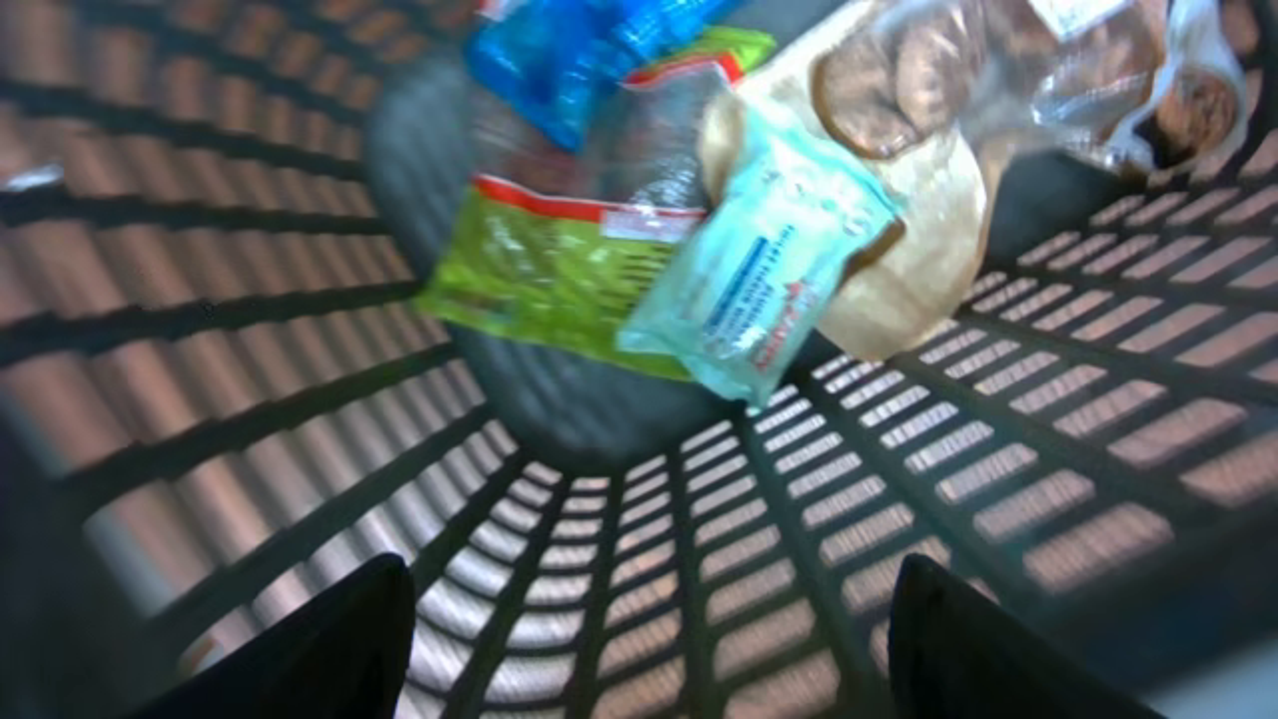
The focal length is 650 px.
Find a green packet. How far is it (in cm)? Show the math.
Pixel: (574, 220)
Endpoints: (476, 145), (708, 204)
Apparent span = sqrt((708 - 476)**2 + (204 - 145)**2) = 239 px
Real span ~ 10.8 cm
Depth = focal length * real span / apparent span = 650 * 10.8 / 239 = 29.4 cm
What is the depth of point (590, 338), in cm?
32.1
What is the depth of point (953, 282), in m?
0.290
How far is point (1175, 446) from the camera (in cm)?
14.5
